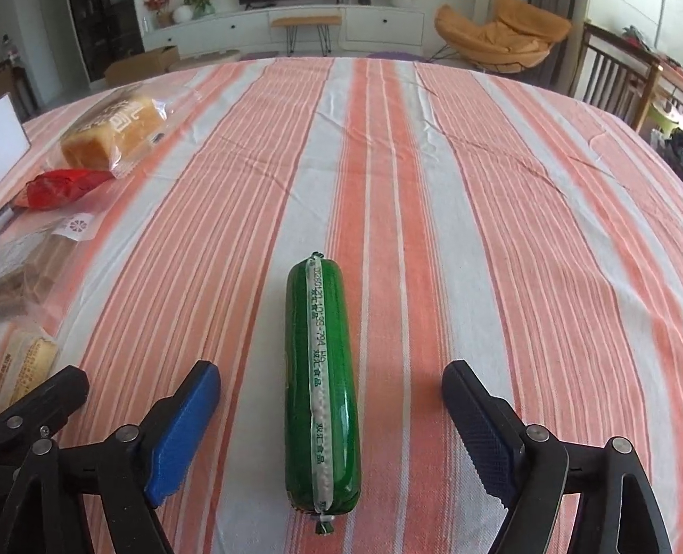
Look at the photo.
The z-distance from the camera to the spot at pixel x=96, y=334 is 13 cm.
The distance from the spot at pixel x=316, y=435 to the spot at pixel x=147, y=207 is 18 cm.
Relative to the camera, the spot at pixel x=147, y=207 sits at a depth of 18 cm.
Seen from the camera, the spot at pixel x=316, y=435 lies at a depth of 9 cm.
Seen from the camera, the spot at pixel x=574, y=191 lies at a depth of 20 cm.
